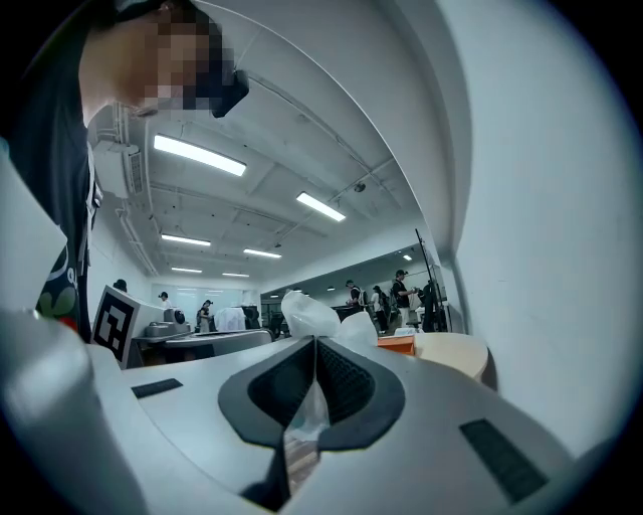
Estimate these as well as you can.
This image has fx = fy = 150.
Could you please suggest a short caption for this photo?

Gripper view of a busy workroom

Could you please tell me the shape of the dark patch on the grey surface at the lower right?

It is a long, narrow rectangle.

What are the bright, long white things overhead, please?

They are ceiling lights.

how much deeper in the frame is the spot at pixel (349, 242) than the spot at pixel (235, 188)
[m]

approx. 1.68 meters

